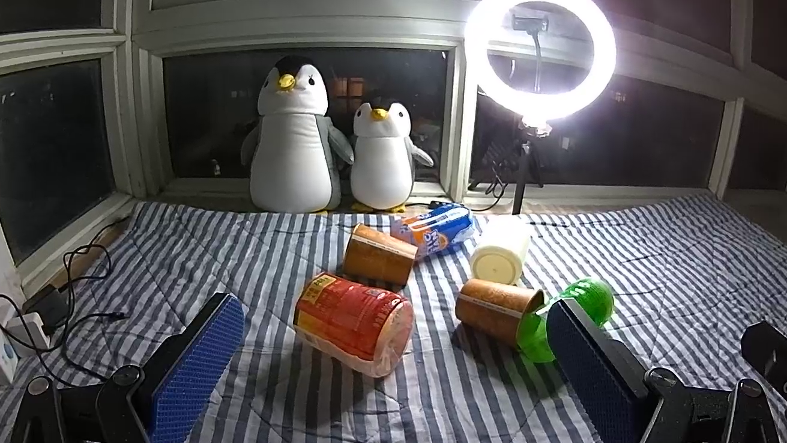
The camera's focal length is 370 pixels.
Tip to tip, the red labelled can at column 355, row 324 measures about 4.7 in.
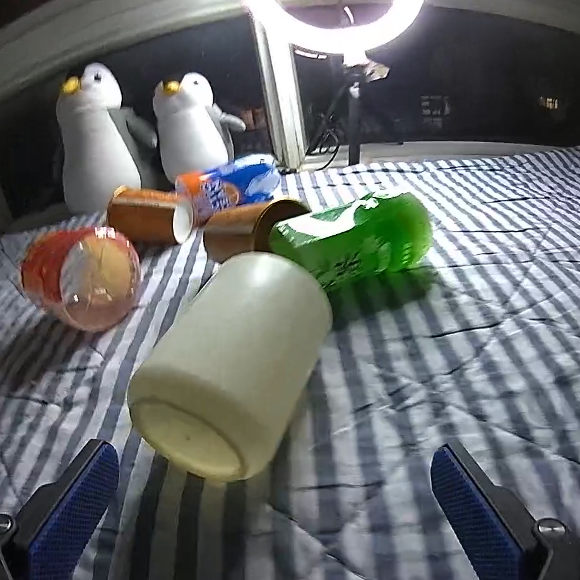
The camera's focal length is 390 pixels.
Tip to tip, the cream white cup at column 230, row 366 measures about 4.5 in.
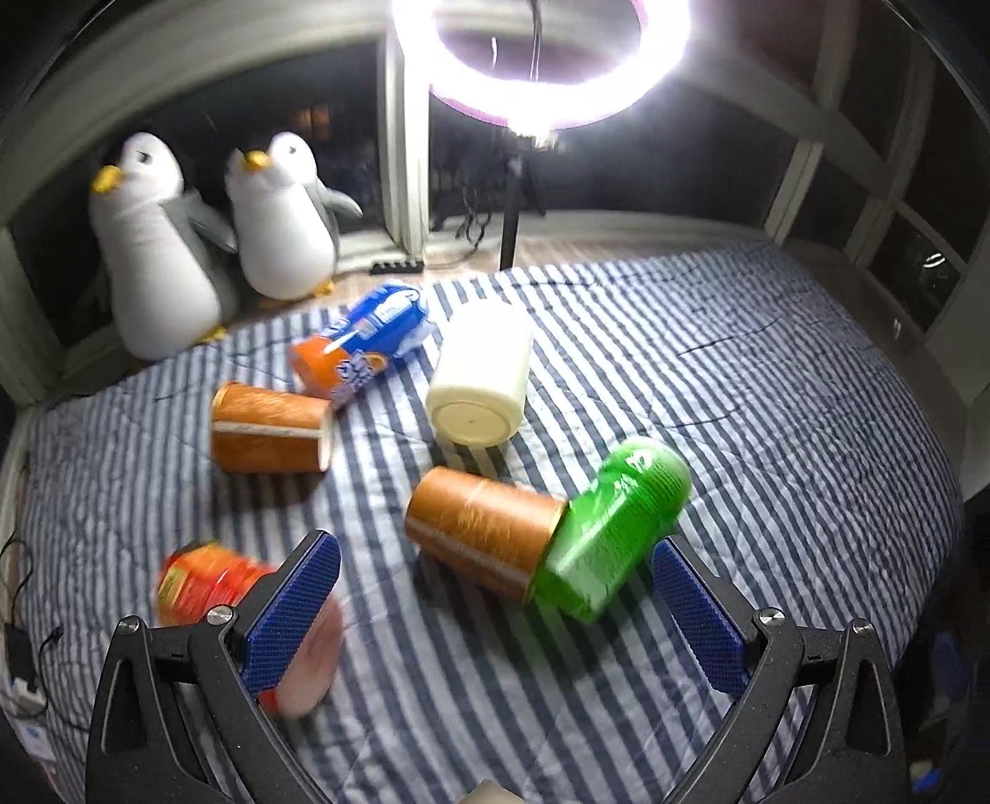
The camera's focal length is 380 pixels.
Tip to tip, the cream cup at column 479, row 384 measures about 4.8 in.
